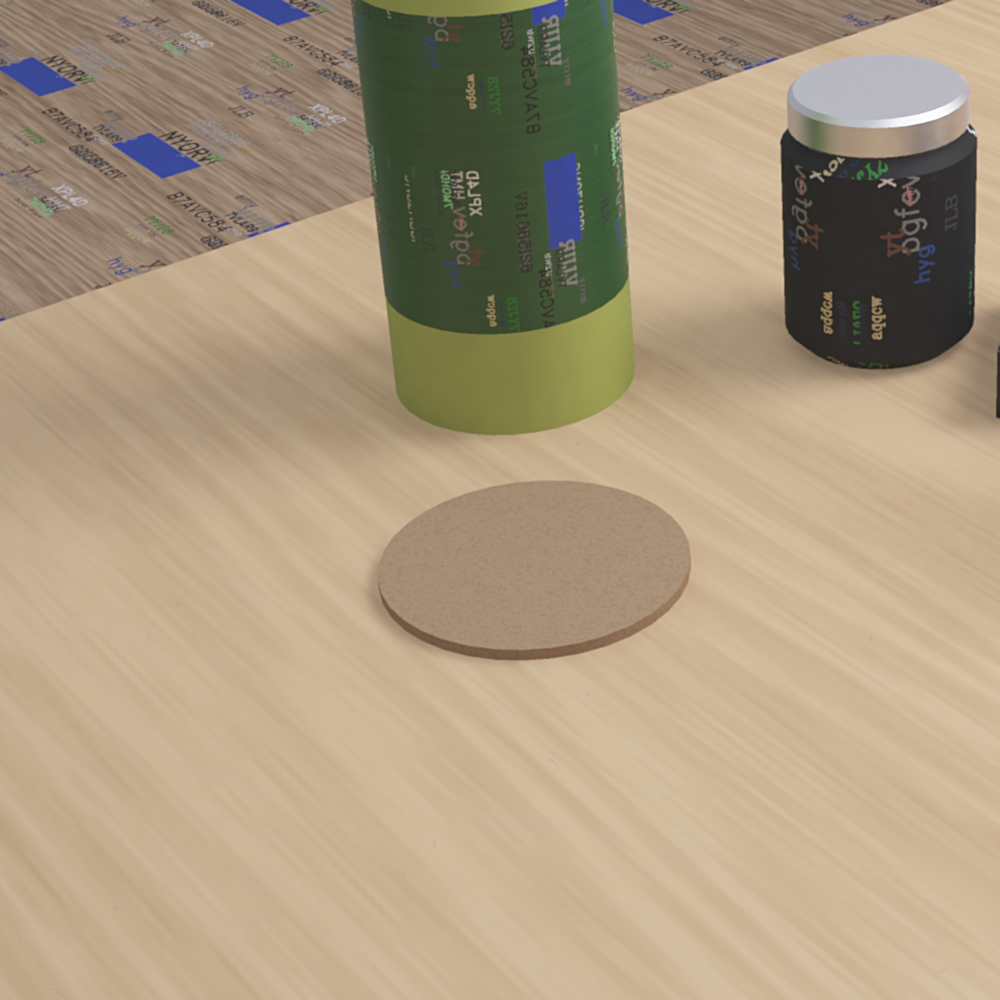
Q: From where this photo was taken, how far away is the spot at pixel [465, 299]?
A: approximately 35 in
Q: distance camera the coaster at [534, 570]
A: approximately 32 in
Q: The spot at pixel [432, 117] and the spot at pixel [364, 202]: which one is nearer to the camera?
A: the spot at pixel [432, 117]
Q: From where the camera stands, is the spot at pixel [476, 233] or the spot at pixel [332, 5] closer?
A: the spot at pixel [476, 233]
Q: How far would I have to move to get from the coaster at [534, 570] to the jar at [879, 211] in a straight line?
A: approximately 7 in
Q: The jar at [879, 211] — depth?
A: approximately 35 in
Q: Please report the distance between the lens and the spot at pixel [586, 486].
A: approximately 34 in
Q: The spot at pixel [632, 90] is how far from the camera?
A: approximately 119 in
